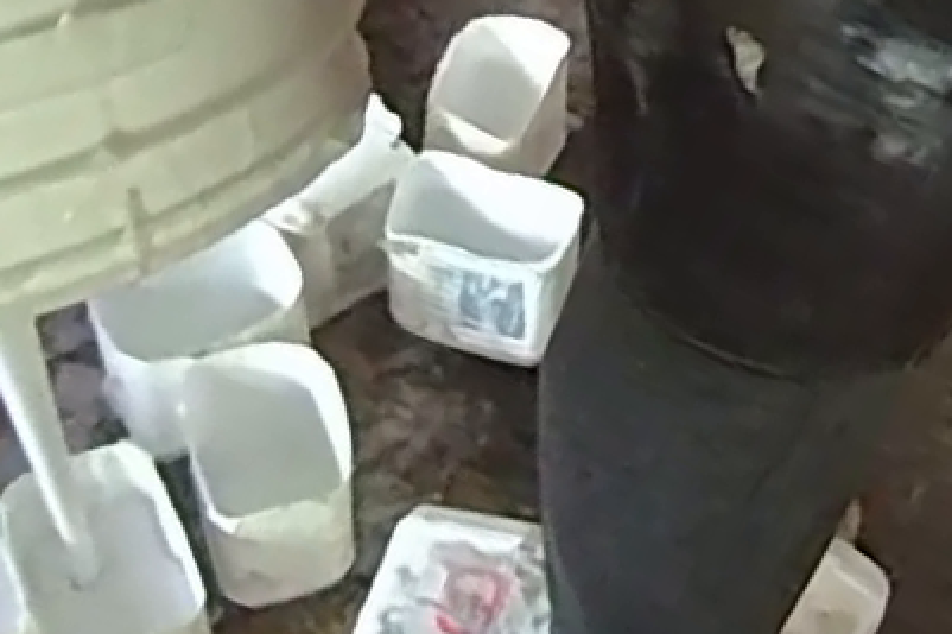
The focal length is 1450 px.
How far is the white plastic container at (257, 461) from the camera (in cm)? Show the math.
Endpoints: (247, 346), (299, 599)
Actual span ≈ 19.8 cm
Span in pixels = √((299 - 247)² + (599 - 346)²) = 258 px
Depth = focal length × actual span / span in pixels = 1450 × 19.8 / 258 = 111.3 cm
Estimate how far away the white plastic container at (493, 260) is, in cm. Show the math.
Endpoints: (384, 224), (572, 280)
Actual span ≈ 16.9 cm
Span in pixels = √((572 - 384)² + (280 - 224)²) = 196 px
Depth = focal length × actual span / span in pixels = 1450 × 16.9 / 196 = 125.0 cm
